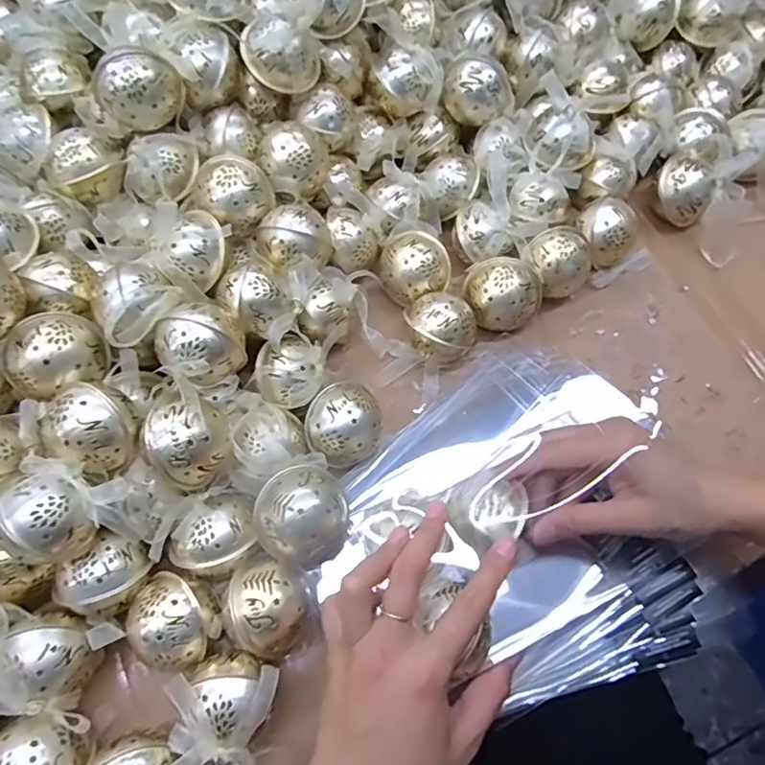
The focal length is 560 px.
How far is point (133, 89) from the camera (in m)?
0.391
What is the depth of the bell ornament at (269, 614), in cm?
35.4
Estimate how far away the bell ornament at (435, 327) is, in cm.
44.0
